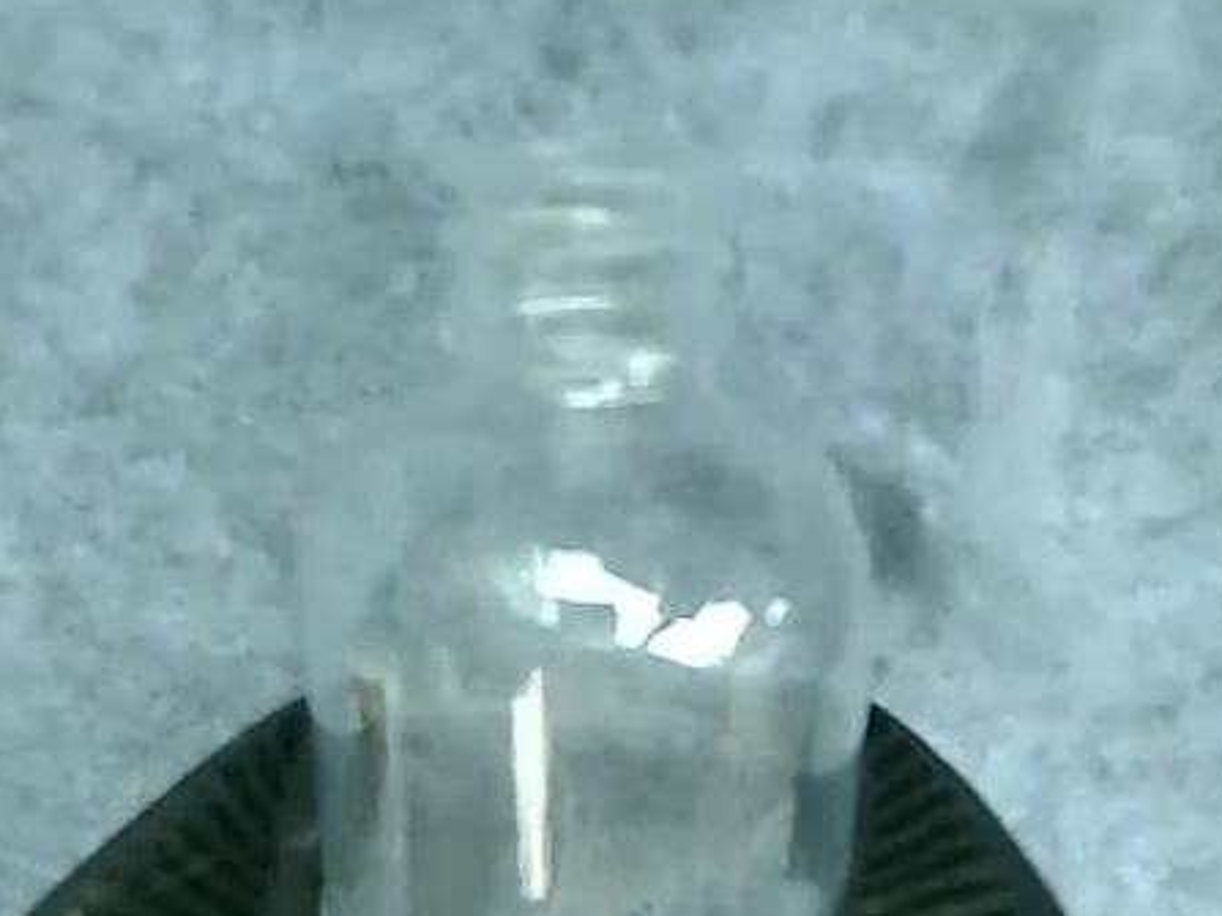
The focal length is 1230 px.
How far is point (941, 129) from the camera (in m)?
0.10
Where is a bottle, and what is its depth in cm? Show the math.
Pixel: (586, 622)
Opposite edges: (307, 643), (867, 643)
Span in the image = 867 - 307 = 560 px
Actual span ~ 5.1 cm
Depth = focal length * actual span / span in the image = 1230 * 5.1 / 560 = 11.2 cm
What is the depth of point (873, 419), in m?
0.11
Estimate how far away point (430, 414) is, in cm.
10.3
